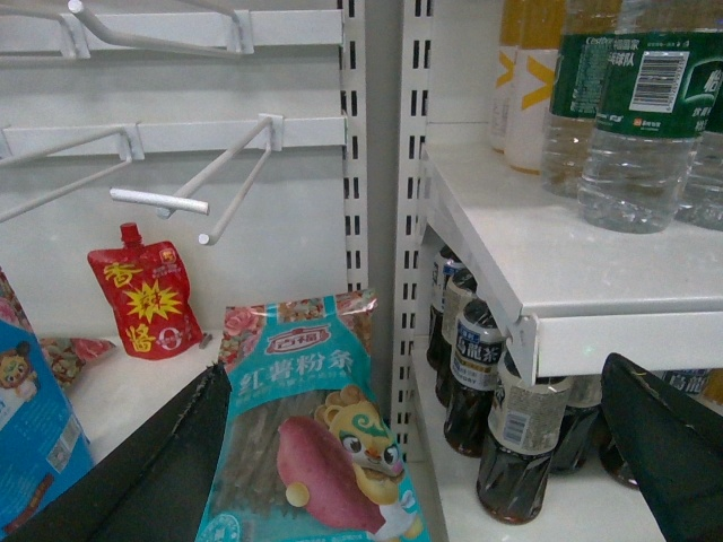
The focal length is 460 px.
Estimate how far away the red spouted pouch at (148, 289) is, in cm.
52.3
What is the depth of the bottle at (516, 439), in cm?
37.6
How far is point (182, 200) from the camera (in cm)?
16.7
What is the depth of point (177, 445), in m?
0.076
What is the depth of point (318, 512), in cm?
33.9
